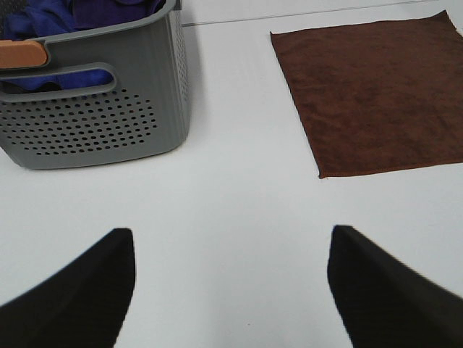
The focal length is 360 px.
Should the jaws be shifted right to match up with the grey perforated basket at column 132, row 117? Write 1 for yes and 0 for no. 0
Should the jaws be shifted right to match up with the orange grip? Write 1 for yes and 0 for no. 0
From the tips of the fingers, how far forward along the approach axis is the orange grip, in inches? It's 8.9 in.
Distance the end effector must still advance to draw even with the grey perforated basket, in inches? 11.8 in from the fingertips.
